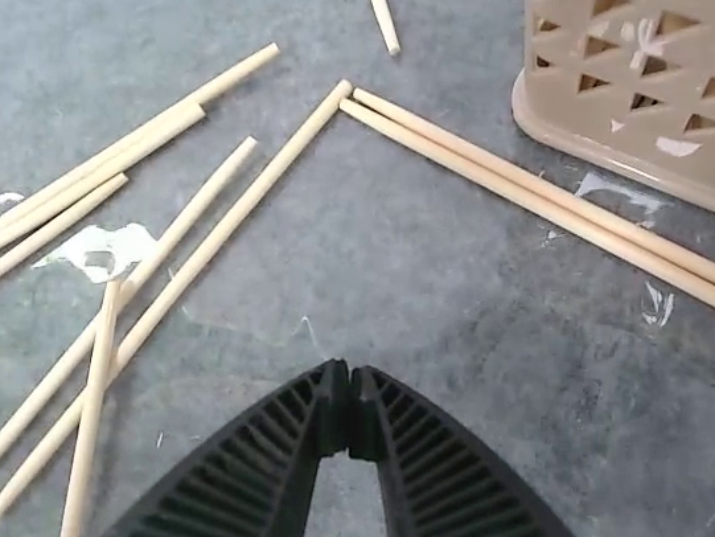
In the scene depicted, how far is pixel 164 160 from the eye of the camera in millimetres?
238

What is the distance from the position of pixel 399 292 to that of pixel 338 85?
85mm

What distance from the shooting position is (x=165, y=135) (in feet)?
0.778

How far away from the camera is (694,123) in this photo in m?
0.158

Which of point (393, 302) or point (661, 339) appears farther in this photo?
point (393, 302)

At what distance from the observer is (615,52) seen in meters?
0.151

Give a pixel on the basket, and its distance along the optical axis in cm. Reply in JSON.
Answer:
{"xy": [673, 70], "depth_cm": 14.6}

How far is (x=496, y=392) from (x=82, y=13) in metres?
0.242

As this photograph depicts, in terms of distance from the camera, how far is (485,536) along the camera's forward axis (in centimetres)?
8.2

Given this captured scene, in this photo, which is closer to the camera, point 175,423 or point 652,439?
point 652,439

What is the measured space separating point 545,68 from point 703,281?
3.06 inches

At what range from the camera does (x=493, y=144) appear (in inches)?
8.17

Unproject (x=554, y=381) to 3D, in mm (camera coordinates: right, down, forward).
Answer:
(59, 34, 178)

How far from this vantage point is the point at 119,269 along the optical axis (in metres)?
0.226

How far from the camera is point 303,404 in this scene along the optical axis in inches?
4.55

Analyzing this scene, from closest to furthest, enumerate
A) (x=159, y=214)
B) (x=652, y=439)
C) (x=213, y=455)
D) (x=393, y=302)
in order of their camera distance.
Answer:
(x=213, y=455)
(x=652, y=439)
(x=393, y=302)
(x=159, y=214)

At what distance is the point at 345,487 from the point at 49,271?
141 mm

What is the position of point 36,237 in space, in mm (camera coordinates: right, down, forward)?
(-125, -12, 239)
